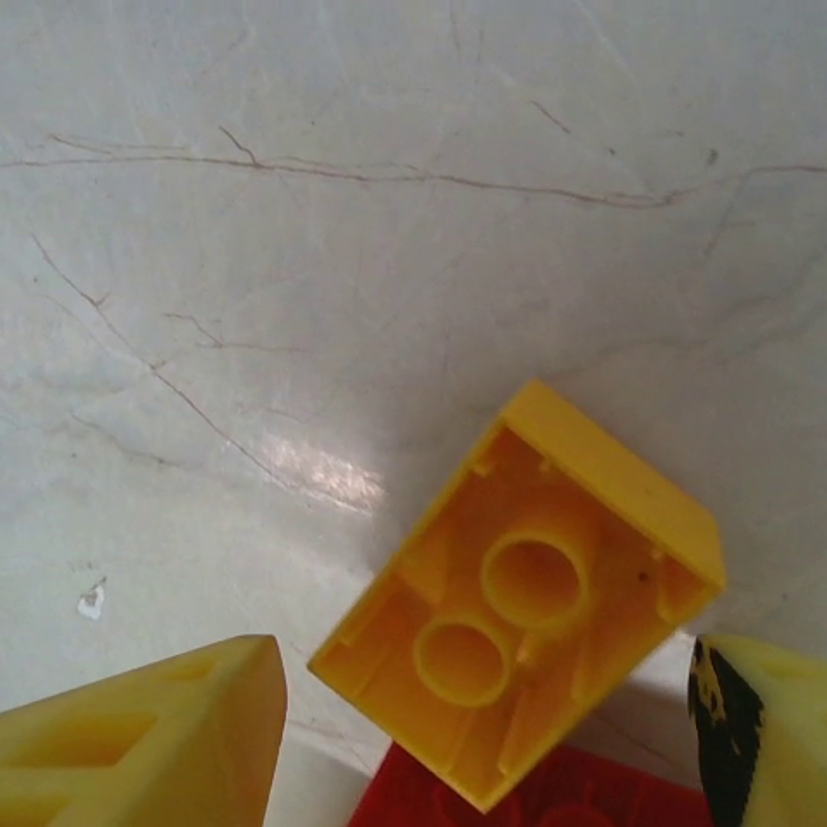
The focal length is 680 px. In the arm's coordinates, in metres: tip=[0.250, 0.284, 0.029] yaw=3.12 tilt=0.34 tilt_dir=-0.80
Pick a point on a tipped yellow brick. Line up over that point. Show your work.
Tipped yellow brick: pixel (516, 586)
Going straight down, the gripper lands at: (485, 671)
Error right in the picture ≈ 0.005 m
Error up in the picture ≈ 0.014 m
Picture right, in the arm's axes = (cos(yaw), sin(yaw)) = (cos(3.12), sin(3.12)) = (-1.000, 0.022)
Picture up, in the arm's axes = (-sin(yaw), cos(yaw)) = (-0.022, -1.000)
Move = error right · picture right + error up · picture up = 0.005 · (-1.000, 0.022) + 0.014 · (-0.022, -1.000) = (-0.005, -0.014) m
New position = tip + move = (0.250, 0.284) + (-0.005, -0.014) = (0.245, 0.270) m
Length of the move = √((-0.005)² + (-0.014)²) = 0.015 m
Already lined up (within 0.02 m)? 0.015 < 0.02, so yes
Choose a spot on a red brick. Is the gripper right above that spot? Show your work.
Red brick: pixel (534, 796)
Going straight down, the gripper lands at: (485, 671)
Error right in the picture ≈ 0.005 m
Error up in the picture ≈ -0.027 m
Picture right, in the arm's axes = (cos(yaw), sin(yaw)) = (cos(3.12), sin(3.12)) = (-1.000, 0.022)
Picture up, in the arm's axes = (-sin(yaw), cos(yaw)) = (-0.022, -1.000)
Move = error right · picture right + error up · picture up = 0.005 · (-1.000, 0.022) + (-0.027) · (-0.022, -1.000) = (-0.004, 0.027) m
New position = tip + move = (0.250, 0.284) + (-0.004, 0.027) = (0.246, 0.311) m
Length of the move = √((-0.004)² + 0.027²) = 0.027 m
Lined up (within 0.02 m)? 0.027 ≥ 0.02, so no
